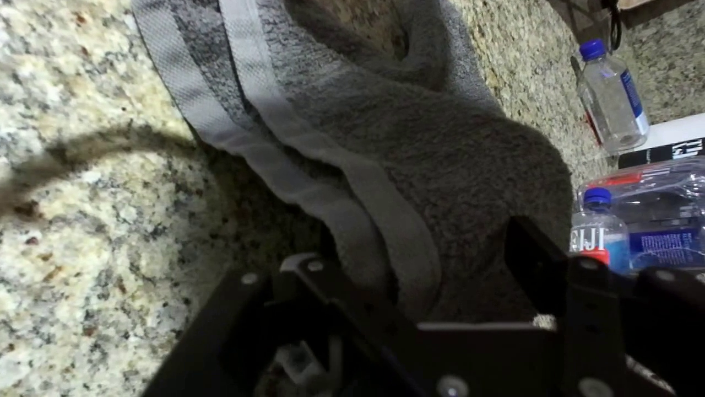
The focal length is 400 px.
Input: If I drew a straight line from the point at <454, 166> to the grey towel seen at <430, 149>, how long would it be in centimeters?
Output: Approximately 1.3 cm
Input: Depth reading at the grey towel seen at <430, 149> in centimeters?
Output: Approximately 17.5 cm
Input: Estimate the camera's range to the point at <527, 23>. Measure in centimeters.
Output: Approximately 55.0 cm
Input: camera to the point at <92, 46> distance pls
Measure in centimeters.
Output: Approximately 19.5 cm
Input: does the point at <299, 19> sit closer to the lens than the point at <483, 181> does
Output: No
